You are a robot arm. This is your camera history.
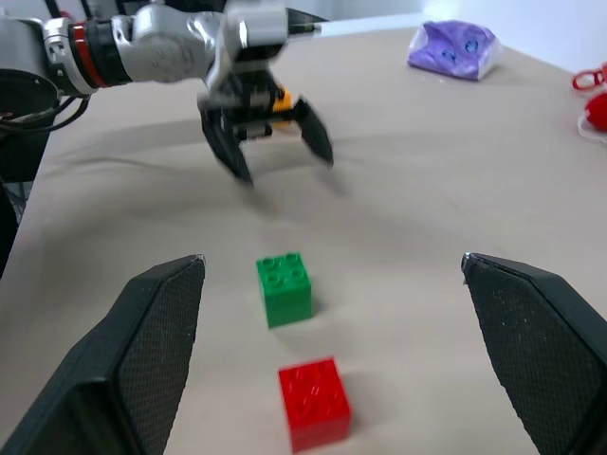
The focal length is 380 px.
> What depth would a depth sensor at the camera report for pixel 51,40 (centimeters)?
around 31.3 centimeters
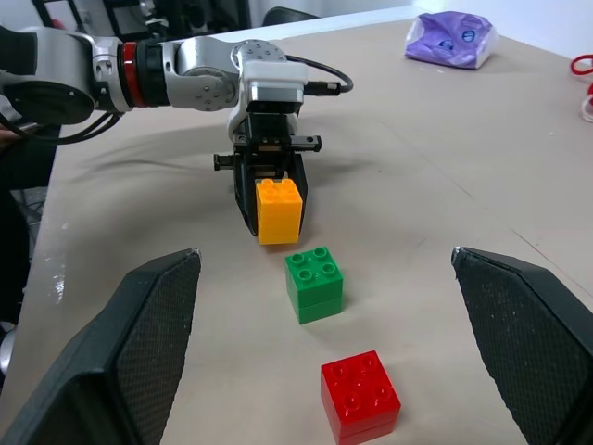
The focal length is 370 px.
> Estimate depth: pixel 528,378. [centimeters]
around 7.1 centimeters
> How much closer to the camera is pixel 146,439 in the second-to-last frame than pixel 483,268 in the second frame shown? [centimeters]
2.4 centimeters
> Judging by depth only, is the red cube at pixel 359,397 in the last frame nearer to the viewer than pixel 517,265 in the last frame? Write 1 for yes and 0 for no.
0
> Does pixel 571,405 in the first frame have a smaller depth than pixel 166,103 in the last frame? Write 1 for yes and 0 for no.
1
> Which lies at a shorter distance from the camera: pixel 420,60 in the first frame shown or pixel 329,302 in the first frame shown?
pixel 329,302 in the first frame shown
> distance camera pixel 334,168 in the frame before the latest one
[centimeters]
around 39.2 centimeters
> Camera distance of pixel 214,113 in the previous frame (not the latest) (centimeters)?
around 33.8 centimeters
